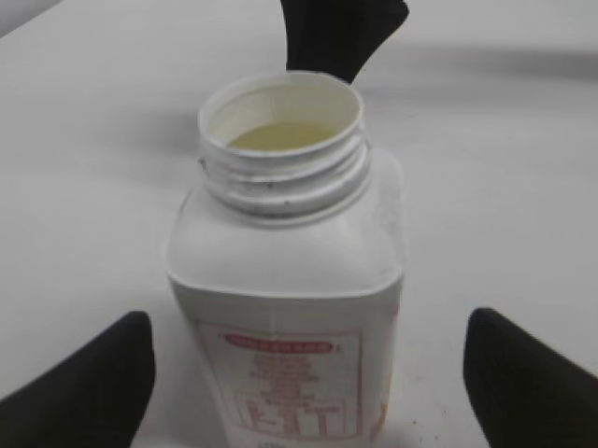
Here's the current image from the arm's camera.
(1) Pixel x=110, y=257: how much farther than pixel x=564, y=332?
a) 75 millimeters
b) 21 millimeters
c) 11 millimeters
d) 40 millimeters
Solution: d
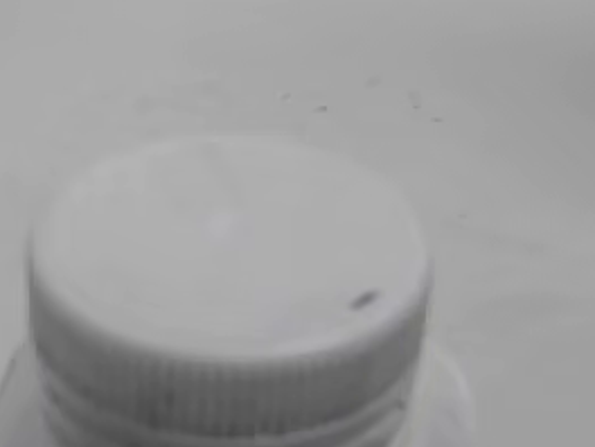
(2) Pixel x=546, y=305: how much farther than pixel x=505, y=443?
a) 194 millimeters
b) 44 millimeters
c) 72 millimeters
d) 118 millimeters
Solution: b
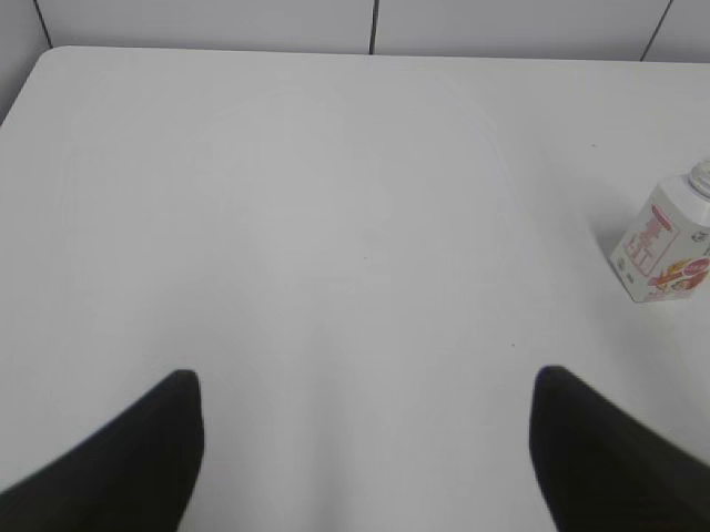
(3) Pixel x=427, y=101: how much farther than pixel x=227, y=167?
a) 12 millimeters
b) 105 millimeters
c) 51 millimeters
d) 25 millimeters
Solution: b
